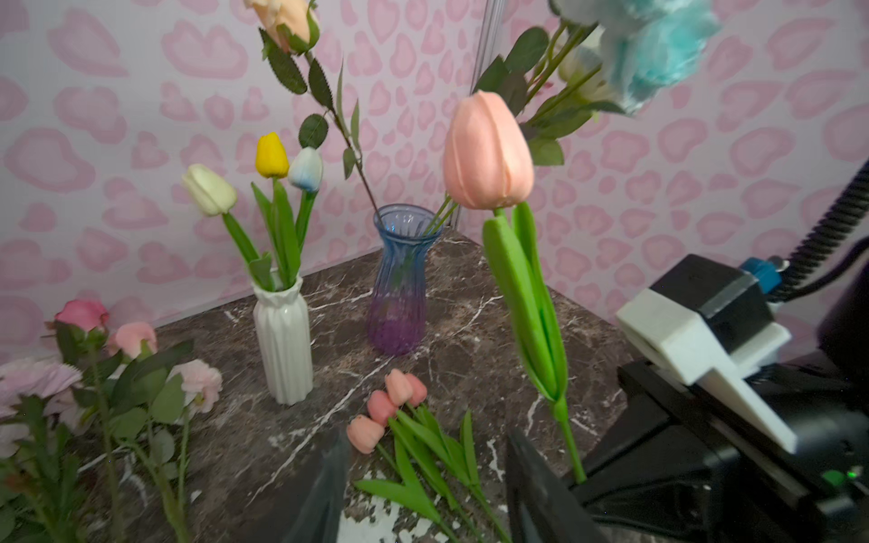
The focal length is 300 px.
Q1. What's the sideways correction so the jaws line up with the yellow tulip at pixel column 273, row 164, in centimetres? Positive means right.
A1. -16.0

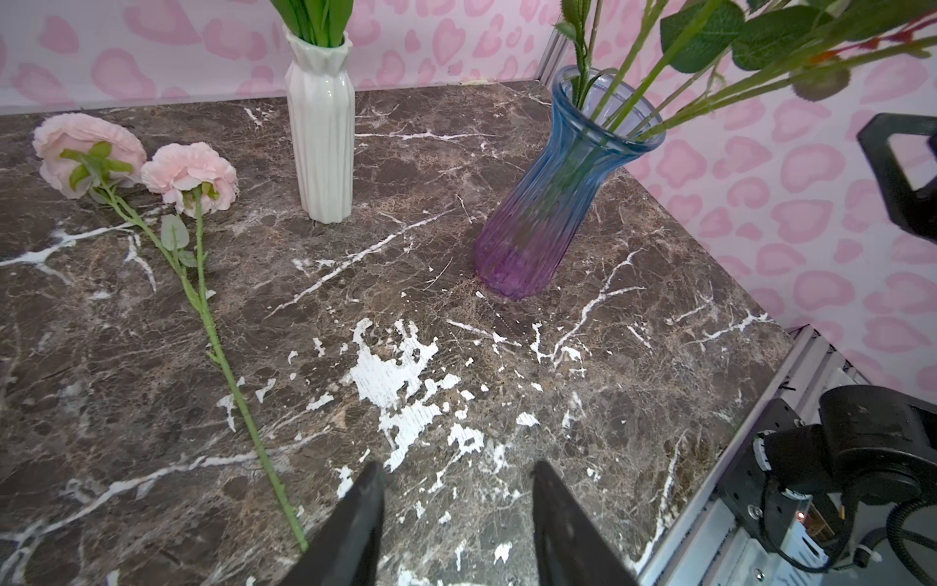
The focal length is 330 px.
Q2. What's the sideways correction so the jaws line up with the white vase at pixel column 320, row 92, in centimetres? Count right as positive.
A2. -11.8

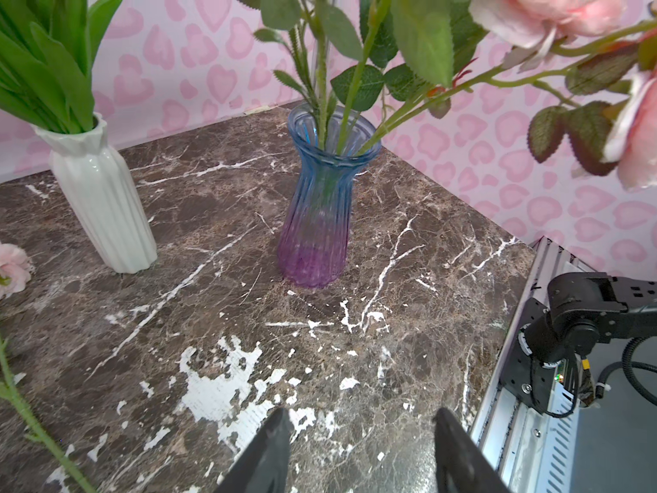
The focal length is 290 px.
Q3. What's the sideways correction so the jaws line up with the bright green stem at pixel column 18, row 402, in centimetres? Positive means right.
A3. -32.3

